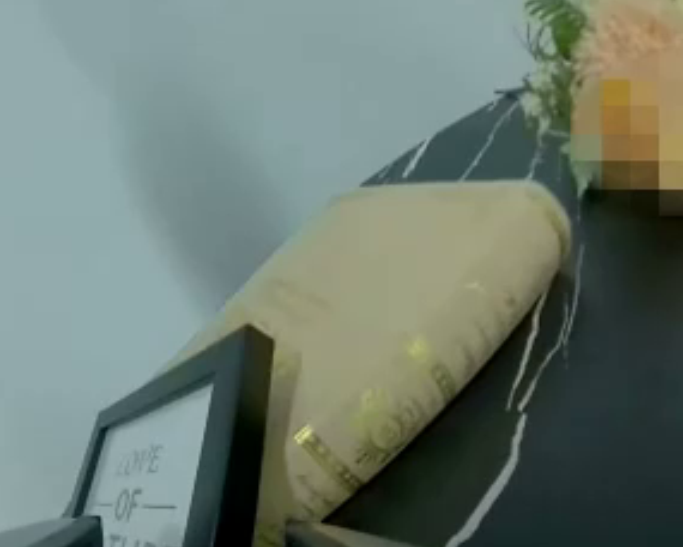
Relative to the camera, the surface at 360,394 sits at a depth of 122 millimetres.
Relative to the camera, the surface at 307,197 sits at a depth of 564 millimetres.
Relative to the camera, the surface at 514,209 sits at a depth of 154 millimetres.
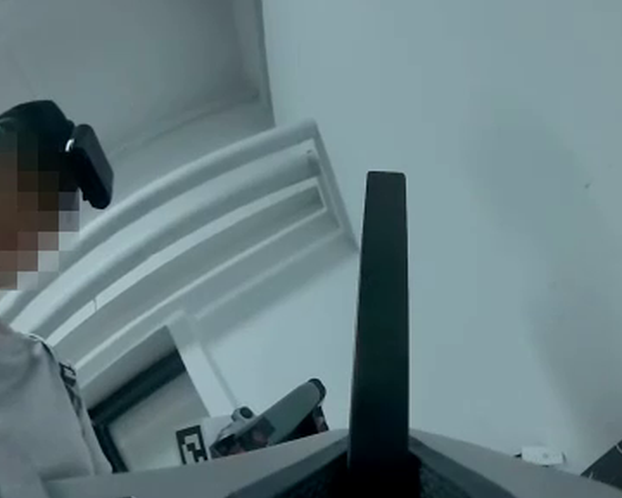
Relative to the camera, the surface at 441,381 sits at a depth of 1011 millimetres.
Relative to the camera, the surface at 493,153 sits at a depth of 461 millimetres.
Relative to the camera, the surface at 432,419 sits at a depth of 983 millimetres.
